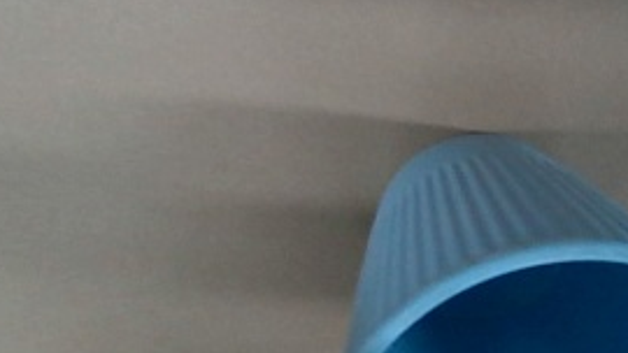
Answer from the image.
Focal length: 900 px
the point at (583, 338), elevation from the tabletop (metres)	0.018
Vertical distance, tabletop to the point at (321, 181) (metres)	0.000
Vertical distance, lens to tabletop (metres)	0.223
